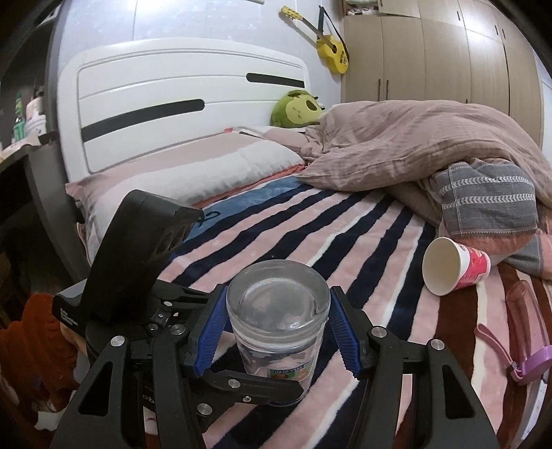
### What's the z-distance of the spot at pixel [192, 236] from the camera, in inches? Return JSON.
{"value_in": 14.8}

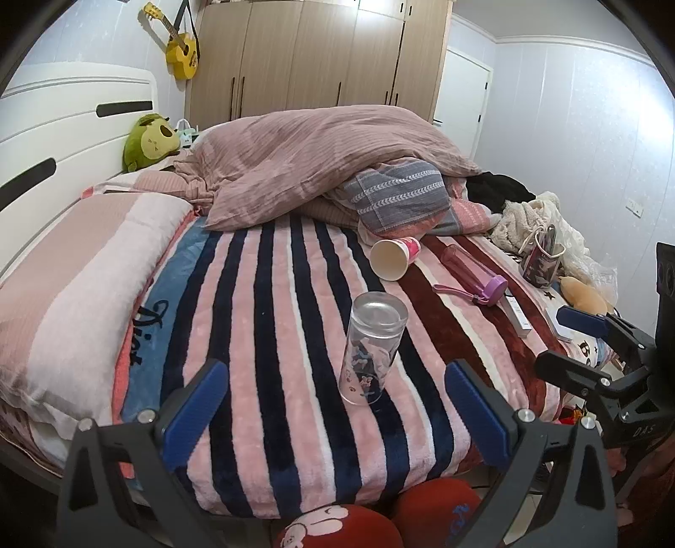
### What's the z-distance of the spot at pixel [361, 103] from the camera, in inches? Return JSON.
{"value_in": 70.5}

